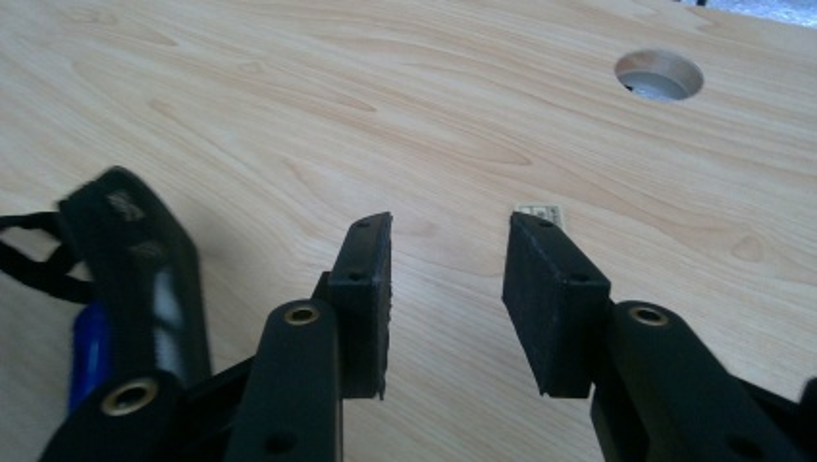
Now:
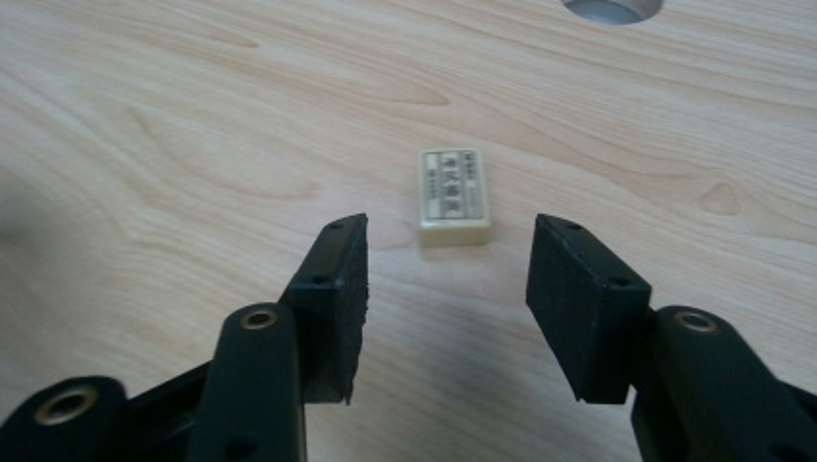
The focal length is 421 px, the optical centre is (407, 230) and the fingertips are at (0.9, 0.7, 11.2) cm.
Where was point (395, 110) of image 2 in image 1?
[489, 168]
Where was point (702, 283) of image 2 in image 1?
[731, 313]
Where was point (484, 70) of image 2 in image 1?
[558, 137]
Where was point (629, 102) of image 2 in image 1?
[674, 168]
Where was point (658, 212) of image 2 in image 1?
[697, 257]
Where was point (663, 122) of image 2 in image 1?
[703, 185]
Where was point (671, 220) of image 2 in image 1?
[708, 263]
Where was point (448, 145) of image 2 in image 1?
[533, 198]
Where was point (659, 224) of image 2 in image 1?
[698, 266]
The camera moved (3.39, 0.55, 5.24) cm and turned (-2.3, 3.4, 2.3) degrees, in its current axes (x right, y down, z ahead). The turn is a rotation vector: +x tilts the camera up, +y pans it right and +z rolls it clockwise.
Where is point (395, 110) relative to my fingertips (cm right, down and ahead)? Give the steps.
In image 1: (489, 168)
Lens distortion: small
With the camera's turn undone = (489, 168) rotated by (2.3, -3.4, -2.3) degrees = (461, 149)
Parallax in x = 461 - 395 = 66 px
Pixels from centre = 461 - 407 = 54 px
Depth = (focal length * move right - pixels from centre * move ahead) / parallax = (421 * 3.39 - 54 * 5.24) / 66 = (1427.19 - 282.96) / 66 = 1144.23 / 66 = 17.3 cm
Right of the camera = (x - centre x) * depth / focal length = (395 - 407) * 17.3 / 421 = -0.5 cm
Down from the camera = (y - centre y) * depth / focal length = (110 - 230) * 17.3 / 421 = -4.9 cm
Offset = (right, down, depth) - fingertips = (-0.5, -4.9, 17.3) - (0.9, 0.7, 11.2) = (-1.4, -5.6, 6.1) cm
Between the fingers? no
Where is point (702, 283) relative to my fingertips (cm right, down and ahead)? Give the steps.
In image 1: (731, 313)
Lens distortion: small
With the camera's turn undone = (731, 313) rotated by (2.3, -3.4, -2.3) degrees = (694, 281)
Parallax in x = 694 - 702 = -8 px, too small to triangulate
Depth by eye: about 12.8 cm
Right of the camera = (x - centre x) * depth / focal length = (702 - 407) * 12.8 / 421 = 9.0 cm
Down from the camera = (y - centre y) * depth / focal length = (283 - 230) * 12.8 / 421 = 1.6 cm
Offset = (right, down, depth) - fingertips = (9.0, 1.6, 12.8) - (0.9, 0.7, 11.2) = (8.1, 0.9, 1.6) cm
Between the fingers? no
